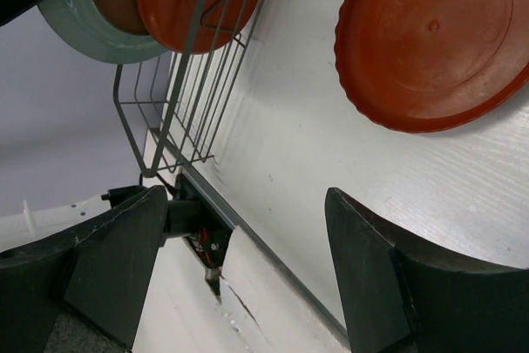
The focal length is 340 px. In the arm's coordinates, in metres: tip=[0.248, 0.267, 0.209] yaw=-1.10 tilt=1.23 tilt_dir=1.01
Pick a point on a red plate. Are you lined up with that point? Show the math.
Red plate: pixel (433, 30)
Going straight down, the gripper lands at: (456, 186)
Offset right in the image ~ -0.009 m
Offset up in the image ~ 0.123 m
Image right, in the arm's axes = (cos(yaw), sin(yaw)) = (cos(-1.10), sin(-1.10)) = (0.454, -0.891)
Image up, in the arm's axes = (-sin(yaw), cos(yaw)) = (0.891, 0.454)
Move = offset right * image right + offset up * image up = -0.009 * (0.454, -0.891) + 0.123 * (0.891, 0.454) = (0.106, 0.064) m
New position = tip + move = (0.248, 0.267) + (0.106, 0.064) = (0.354, 0.331) m
Distance to move = sqrt(0.106**2 + 0.064**2) = 0.124 m
Lined up (within 0.02 m)? 0.124 >= 0.02, so no
